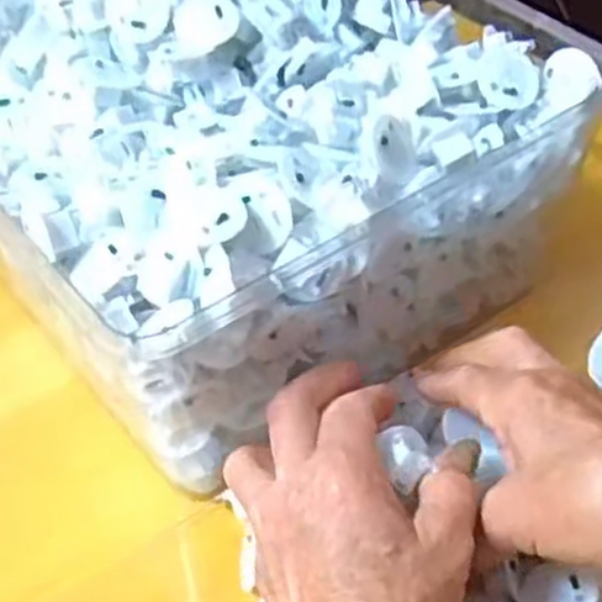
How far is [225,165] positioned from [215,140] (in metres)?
0.024

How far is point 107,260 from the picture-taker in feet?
1.295

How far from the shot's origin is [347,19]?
535mm

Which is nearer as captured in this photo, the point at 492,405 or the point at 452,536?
the point at 452,536

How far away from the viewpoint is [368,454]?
0.353m

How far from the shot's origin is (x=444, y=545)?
13.17 inches

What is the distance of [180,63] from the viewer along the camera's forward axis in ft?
1.573

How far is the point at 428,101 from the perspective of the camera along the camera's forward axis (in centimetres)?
47.7

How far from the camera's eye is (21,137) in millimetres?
492

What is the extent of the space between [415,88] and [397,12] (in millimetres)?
69

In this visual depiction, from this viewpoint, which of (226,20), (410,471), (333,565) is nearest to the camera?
(333,565)

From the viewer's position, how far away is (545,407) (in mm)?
352

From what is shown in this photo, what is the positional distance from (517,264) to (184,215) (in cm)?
23.0

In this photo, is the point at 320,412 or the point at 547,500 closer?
the point at 547,500

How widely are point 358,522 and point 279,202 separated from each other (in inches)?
5.47

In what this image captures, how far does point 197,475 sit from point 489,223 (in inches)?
7.46

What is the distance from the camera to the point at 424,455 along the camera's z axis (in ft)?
1.241

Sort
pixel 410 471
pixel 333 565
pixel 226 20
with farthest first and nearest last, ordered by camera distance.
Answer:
1. pixel 226 20
2. pixel 410 471
3. pixel 333 565

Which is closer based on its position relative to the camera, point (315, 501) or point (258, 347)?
point (315, 501)

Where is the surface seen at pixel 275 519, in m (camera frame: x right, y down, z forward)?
(-0.010, 0.084, 0.352)

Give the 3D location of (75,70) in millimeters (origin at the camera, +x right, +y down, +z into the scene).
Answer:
(-119, -121, 501)

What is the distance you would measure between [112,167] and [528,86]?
21.1cm

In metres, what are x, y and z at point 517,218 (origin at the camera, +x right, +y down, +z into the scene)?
(0.113, -0.042, 0.490)
